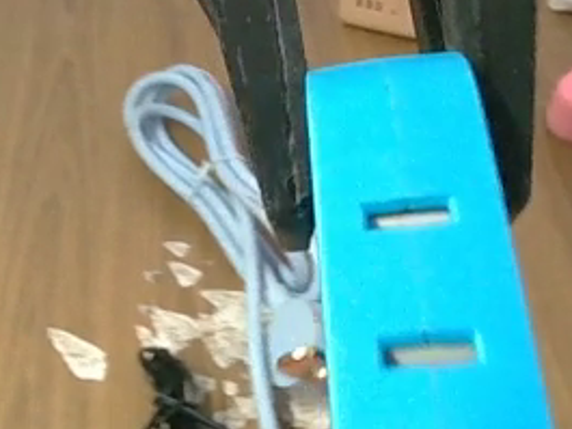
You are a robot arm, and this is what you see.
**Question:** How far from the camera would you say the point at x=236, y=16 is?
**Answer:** 91 mm.

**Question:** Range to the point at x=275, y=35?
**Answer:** 91 mm.

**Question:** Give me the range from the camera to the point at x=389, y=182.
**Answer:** 77 mm.

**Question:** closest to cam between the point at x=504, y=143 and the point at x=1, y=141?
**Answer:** The point at x=504, y=143.

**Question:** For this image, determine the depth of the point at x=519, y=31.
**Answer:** 90 mm.

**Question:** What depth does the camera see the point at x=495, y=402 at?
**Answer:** 64 mm.

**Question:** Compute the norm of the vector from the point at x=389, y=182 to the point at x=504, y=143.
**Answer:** 22 mm.

